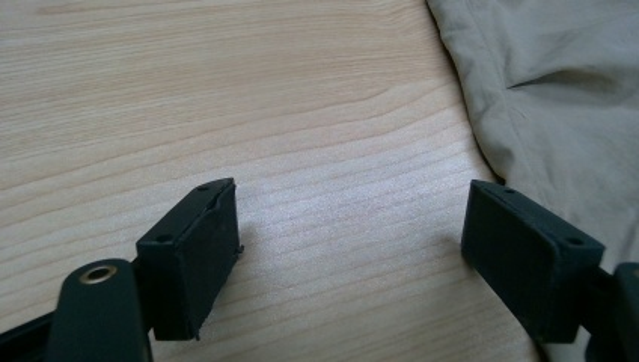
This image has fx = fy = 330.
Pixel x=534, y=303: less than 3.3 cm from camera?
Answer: no
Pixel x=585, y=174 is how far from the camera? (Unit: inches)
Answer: approx. 4.6 in
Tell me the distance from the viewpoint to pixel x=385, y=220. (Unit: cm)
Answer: approx. 11.0 cm
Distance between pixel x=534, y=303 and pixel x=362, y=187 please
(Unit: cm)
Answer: approx. 6.1 cm
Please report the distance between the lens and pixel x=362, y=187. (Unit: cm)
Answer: approx. 11.6 cm
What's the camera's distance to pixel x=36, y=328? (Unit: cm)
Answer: approx. 5.8 cm
